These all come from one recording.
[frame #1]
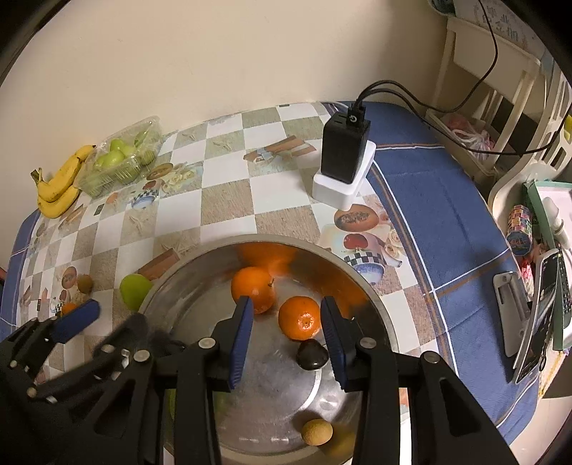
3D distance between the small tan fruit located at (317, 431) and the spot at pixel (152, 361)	14.4 cm
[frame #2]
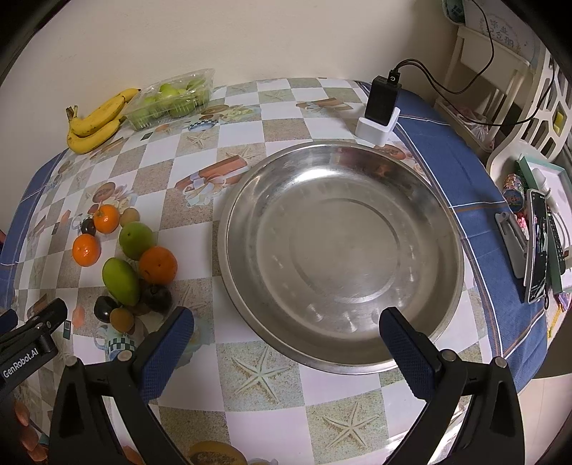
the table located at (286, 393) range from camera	15.0 cm
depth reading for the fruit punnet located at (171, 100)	29.5 cm
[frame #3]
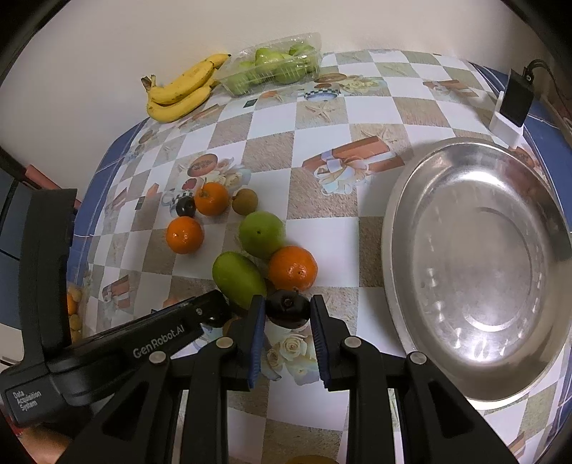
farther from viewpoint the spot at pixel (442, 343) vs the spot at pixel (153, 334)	the spot at pixel (442, 343)
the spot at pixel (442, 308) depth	13.7 cm
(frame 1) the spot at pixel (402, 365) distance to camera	6.6 cm
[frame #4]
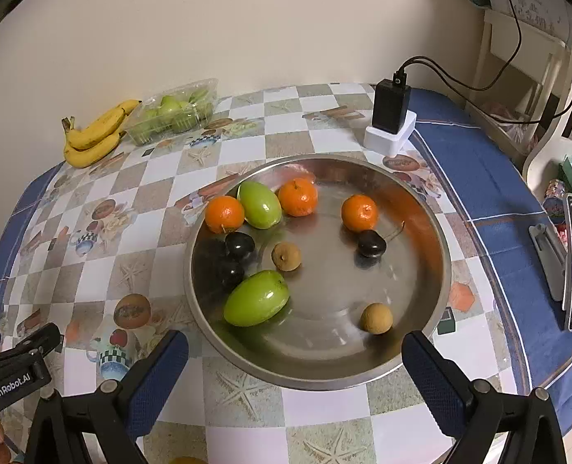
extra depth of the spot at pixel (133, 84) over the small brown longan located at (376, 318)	24.6 cm
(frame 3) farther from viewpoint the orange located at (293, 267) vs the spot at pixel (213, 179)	the spot at pixel (213, 179)
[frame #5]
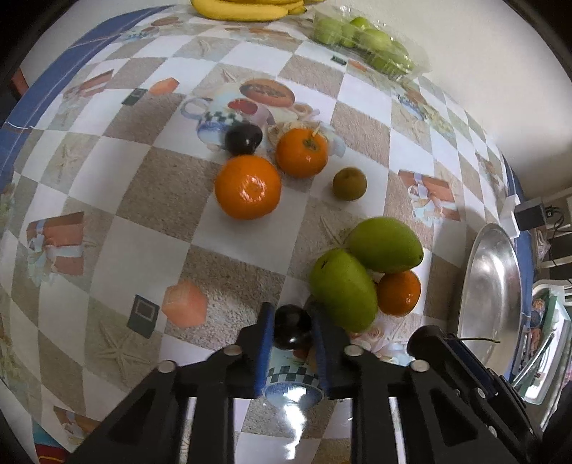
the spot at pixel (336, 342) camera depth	8.5 cm
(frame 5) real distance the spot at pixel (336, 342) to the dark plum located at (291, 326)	3.4 cm
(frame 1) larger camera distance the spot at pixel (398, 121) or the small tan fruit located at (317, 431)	the spot at pixel (398, 121)
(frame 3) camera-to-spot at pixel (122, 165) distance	40.7 cm
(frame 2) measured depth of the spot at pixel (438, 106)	40.7 cm
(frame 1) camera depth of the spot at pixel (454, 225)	22.8 cm
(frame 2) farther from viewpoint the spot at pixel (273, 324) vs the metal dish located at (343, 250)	the metal dish located at (343, 250)
